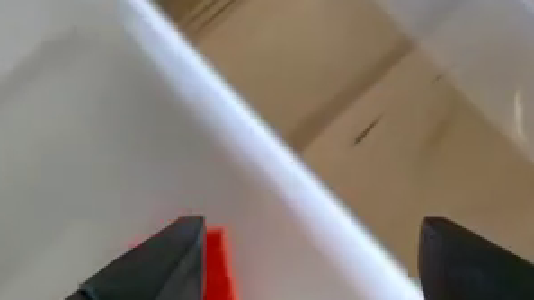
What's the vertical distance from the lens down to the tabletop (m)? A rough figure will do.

It's 0.23 metres up.

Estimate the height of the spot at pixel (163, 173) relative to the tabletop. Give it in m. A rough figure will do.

It's 0.00 metres up.

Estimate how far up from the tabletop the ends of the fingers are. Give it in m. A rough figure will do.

I'd estimate 0.12 metres.

